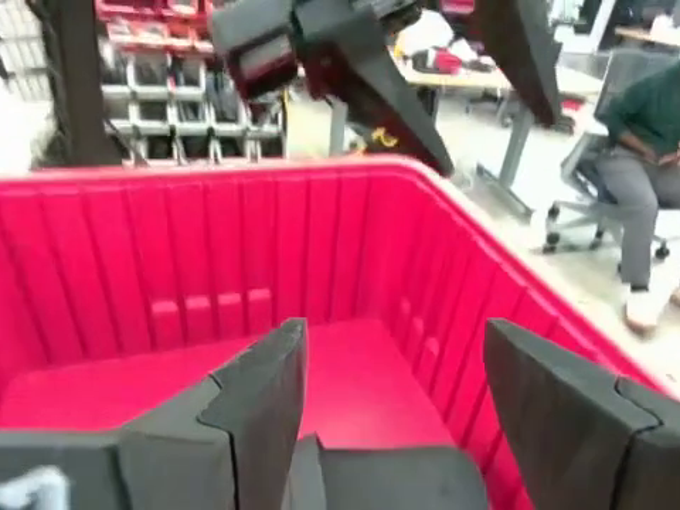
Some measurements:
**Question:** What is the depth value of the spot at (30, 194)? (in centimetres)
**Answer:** 35.9 centimetres

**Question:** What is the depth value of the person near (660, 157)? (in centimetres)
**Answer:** 194.9 centimetres

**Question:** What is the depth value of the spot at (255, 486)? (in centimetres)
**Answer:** 6.9 centimetres

